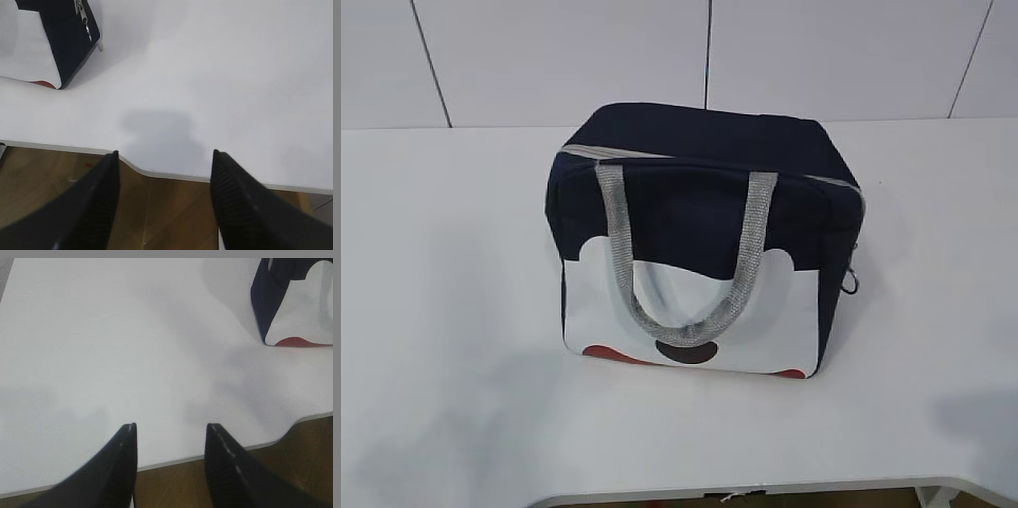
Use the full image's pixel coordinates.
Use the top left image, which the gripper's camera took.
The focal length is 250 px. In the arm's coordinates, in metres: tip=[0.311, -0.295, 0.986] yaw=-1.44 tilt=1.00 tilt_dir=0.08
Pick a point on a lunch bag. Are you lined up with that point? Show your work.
Lunch bag: pixel (57, 36)
Going straight down, the gripper lands at: (149, 233)
Offset right in the picture ≈ -0.129 m
Offset up in the picture ≈ 0.231 m
Picture right, in the arm's axes = (cos(yaw), sin(yaw)) = (cos(-1.44), sin(-1.44)) = (0.130, -0.991)
Picture up, in the arm's axes = (-sin(yaw), cos(yaw)) = (0.991, 0.130)
Move = offset right · picture right + offset up · picture up = -0.129 · (0.130, -0.991) + 0.231 · (0.991, 0.130) = (0.212, 0.158) m
Target = tip + move = (0.311, -0.295) + (0.212, 0.158) = (0.523, -0.137) m
Distance to move = √(0.212² + 0.158²) = 0.264 m
Lined up (within 0.02 m)? 0.264 ≥ 0.02, so no
